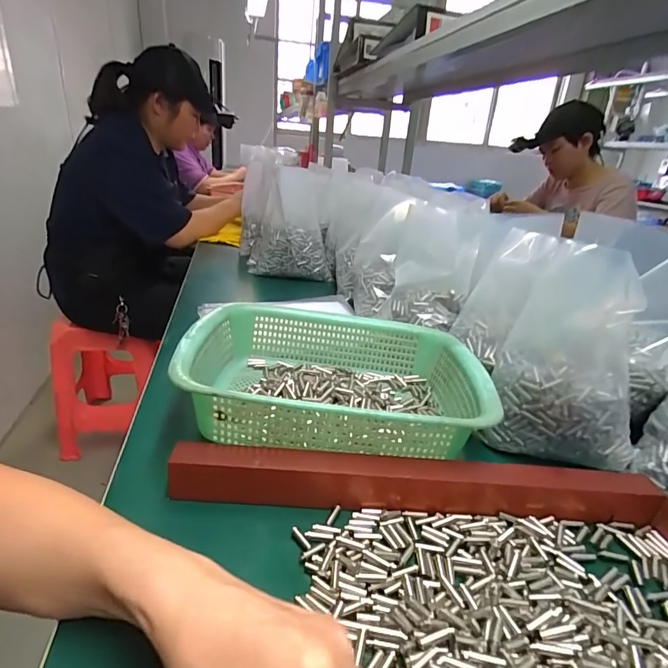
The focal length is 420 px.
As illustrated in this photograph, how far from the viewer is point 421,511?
347 mm

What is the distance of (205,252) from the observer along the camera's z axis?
1.122 meters

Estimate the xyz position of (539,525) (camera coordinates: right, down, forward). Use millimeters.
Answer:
(164, 153, 338)

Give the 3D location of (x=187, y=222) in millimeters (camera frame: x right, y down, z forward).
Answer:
(-392, -298, 1131)

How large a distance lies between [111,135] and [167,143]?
0.148 m

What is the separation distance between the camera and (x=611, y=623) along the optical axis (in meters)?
0.271

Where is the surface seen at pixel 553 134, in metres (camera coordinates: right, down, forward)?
(0.748, -0.679, 1.442)

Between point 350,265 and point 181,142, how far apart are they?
66.4 cm

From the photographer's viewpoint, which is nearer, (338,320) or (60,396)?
(338,320)

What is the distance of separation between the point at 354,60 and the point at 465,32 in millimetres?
566

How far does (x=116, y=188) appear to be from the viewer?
1.102 meters

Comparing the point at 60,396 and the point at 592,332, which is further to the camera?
the point at 60,396

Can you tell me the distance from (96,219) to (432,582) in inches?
46.08

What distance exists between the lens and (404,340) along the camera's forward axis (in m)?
0.540

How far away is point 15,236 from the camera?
1125mm

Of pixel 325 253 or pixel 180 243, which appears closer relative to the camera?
pixel 325 253

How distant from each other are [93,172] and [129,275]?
26.7 centimetres

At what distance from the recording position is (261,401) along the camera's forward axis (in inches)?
13.13

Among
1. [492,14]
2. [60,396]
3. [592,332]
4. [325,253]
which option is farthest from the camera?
[60,396]

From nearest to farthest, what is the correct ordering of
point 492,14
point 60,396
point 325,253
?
point 492,14, point 325,253, point 60,396

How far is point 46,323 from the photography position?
49.43 inches

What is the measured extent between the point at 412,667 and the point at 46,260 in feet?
4.162

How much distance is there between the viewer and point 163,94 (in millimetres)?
1043
